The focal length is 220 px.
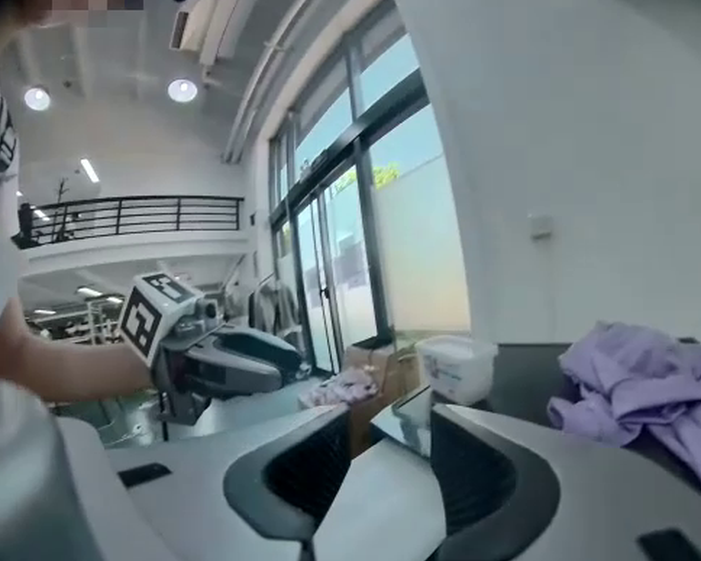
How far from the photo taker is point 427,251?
1.554m

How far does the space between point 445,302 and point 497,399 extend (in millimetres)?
1246

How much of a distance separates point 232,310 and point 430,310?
3.997m

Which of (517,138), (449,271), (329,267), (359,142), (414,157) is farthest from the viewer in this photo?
(329,267)

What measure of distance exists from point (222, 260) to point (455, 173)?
510.2cm

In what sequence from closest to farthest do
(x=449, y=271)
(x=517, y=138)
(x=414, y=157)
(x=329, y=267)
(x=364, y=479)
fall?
(x=364, y=479)
(x=517, y=138)
(x=449, y=271)
(x=414, y=157)
(x=329, y=267)

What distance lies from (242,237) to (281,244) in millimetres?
1434

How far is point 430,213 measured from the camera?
4.962 ft

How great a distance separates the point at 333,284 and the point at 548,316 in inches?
90.89

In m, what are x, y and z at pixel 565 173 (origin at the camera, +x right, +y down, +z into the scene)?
(0.832, -0.467, 0.583)

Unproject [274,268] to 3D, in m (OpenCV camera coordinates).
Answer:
(-1.491, -0.236, 4.300)

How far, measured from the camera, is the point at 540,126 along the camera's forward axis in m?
0.627

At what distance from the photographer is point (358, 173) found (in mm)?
2094

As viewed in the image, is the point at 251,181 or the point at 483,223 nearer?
the point at 483,223

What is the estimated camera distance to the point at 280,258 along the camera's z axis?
4.143 metres

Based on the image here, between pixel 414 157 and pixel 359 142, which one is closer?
pixel 414 157

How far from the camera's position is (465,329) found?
1.325m

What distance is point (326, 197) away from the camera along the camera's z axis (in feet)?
9.074

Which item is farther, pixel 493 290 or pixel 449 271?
pixel 449 271

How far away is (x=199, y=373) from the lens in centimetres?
18.7

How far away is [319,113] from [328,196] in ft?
4.609

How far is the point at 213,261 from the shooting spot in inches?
184.51

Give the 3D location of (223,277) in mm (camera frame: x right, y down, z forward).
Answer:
(-2868, -102, 4772)
